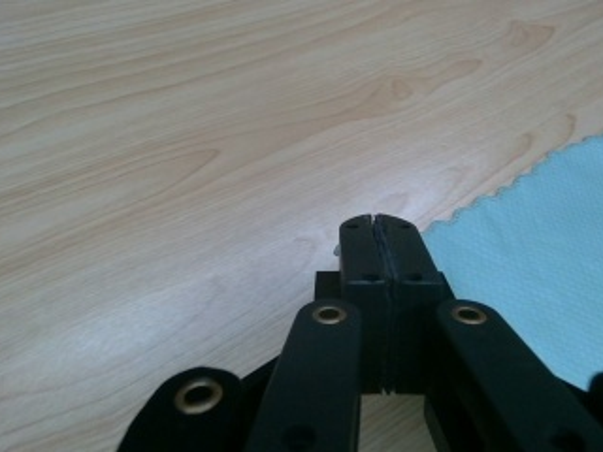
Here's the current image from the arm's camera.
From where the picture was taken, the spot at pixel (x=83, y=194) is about 18.7 cm away.
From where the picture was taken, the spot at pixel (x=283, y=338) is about 16.0 cm away.
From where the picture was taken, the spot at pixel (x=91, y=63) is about 22.4 cm away.
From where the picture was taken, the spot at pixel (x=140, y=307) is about 16.4 cm away.
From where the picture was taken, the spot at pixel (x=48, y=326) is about 16.0 cm away.
